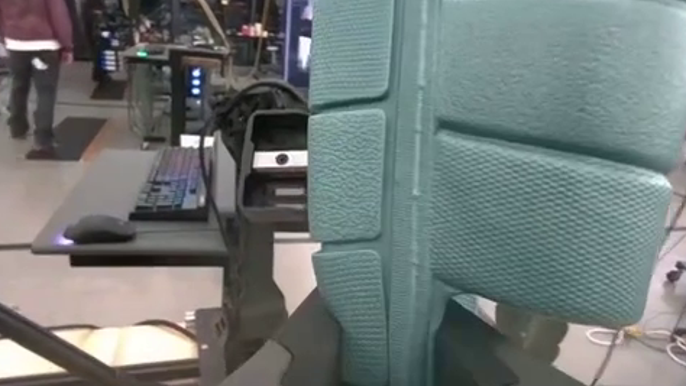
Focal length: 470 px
pixel [115, 28] vs pixel [680, 312] closest	pixel [680, 312]
estimated 3D distance, pixel [680, 312] to pixel [392, 269]	3235 mm
pixel [392, 269] depth	83 mm
point-to-point distance pixel [673, 155]–pixel [336, 59]	57 mm
depth to pixel [317, 326]	78 mm
real distance pixel [184, 15] to pixel [317, 326]	4671 mm
range delta pixel [184, 15] minus pixel [336, 59]	4134 mm
pixel [673, 155] z distance from camera	71 mm
